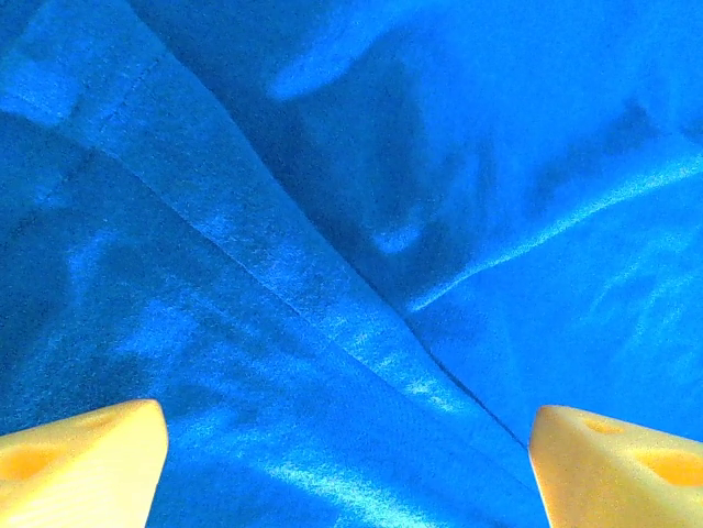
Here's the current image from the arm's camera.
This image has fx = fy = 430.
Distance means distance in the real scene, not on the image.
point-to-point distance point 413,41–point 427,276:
2.7 inches
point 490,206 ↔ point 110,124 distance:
4.4 inches
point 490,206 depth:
5.7 inches
